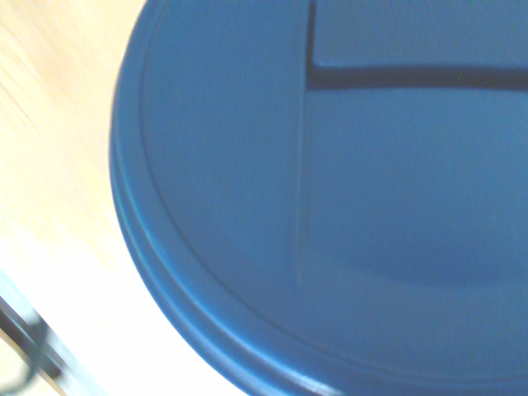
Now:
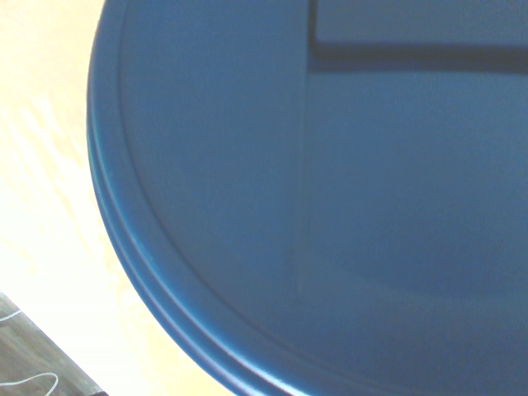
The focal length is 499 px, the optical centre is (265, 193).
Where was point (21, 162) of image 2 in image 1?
[98, 223]
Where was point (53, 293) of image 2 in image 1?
[126, 362]
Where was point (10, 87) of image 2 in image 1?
[89, 149]
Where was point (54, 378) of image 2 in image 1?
out of view
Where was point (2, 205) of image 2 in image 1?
[81, 268]
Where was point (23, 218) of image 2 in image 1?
[99, 280]
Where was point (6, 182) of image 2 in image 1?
[84, 244]
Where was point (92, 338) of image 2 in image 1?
out of view
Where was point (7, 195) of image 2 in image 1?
[85, 257]
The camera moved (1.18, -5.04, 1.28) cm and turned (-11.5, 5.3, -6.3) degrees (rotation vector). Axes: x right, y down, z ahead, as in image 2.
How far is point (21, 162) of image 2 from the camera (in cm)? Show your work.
Same point in image 1: (98, 223)
Lens distortion: small
With the camera's turn undone = (98, 223) rotated by (11.5, -5.3, 6.3) degrees = (46, 100)
Shift in y = 100 - 162 = -62 px
Pixels from centre = 100 - 193 = -93 px
Depth = (focal length * move down - pixels from centre * move ahead) / shift = (499 * (-5.04) - (-93) * 1.28) / (-62) = (-2514.96 - (-119.04)) / (-62) = -2395.92 / (-62) = 38.6 cm
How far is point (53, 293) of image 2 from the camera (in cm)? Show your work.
Same point in image 1: (126, 362)
Lens distortion: small
With the camera's turn undone = (126, 362) rotated by (11.5, -5.3, 6.3) degrees = (70, 241)
Shift in y = 241 - 293 = -52 px
Pixels from centre = 241 - 193 = 48 px
Depth = (focal length * move down - pixels from centre * move ahead) / shift = (499 * (-5.04) - 48 * 1.28) / (-52) = (-2514.96 - 61.44) / (-52) = -2576.4 / (-52) = 49.5 cm
